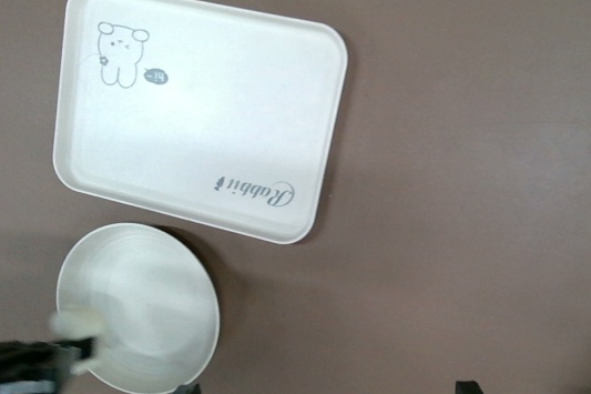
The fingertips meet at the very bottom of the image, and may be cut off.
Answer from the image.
> which way to nudge the arm for the tray seen at <200, 110>, left or right
Use a full sentence.
Measured against the claw, the tray seen at <200, 110> lies left.
> how far do I still have to push forward to be even with the tray seen at <200, 110>
Use a full sentence.
In the gripper's forward direction, the gap from the tips to the tray seen at <200, 110> measures 30.8 centimetres.
